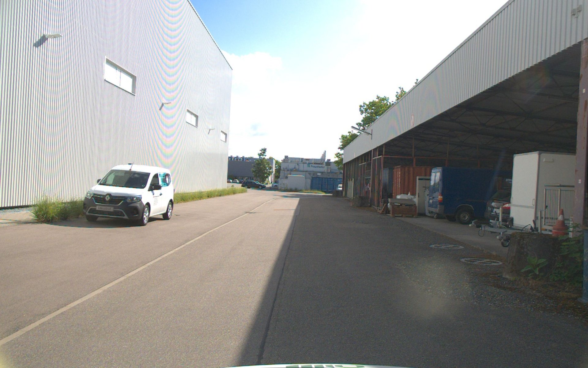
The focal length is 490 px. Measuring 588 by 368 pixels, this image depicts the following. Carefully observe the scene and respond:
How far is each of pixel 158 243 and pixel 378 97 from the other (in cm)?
6195

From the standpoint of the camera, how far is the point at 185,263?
937 centimetres

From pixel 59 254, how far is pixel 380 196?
23.5 meters

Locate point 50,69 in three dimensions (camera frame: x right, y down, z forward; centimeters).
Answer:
(-925, -398, 1846)

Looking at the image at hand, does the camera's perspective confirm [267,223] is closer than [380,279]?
No

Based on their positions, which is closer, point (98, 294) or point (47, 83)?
point (98, 294)

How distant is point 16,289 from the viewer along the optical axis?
672 cm

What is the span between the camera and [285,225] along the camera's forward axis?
1767 cm

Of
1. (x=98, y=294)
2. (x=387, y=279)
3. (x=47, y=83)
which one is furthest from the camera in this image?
(x=47, y=83)

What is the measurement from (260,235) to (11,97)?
368 inches

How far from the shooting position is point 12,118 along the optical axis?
635 inches

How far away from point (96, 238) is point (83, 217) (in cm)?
459

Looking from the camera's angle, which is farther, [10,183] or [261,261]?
[10,183]

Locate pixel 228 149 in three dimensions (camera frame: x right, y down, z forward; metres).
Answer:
(-8.69, -3.75, 61.30)

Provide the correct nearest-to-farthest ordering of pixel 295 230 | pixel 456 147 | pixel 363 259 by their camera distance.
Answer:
1. pixel 363 259
2. pixel 295 230
3. pixel 456 147

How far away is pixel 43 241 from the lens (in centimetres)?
1077

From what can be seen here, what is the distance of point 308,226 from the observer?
687 inches

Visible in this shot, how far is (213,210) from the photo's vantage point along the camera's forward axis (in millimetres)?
25199

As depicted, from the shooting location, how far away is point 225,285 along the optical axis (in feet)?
24.6

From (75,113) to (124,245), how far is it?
11486mm

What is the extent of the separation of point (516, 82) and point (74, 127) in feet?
57.6

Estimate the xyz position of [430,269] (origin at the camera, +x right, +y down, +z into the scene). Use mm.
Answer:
(2426, 1545, 9091)

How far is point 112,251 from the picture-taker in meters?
10.4
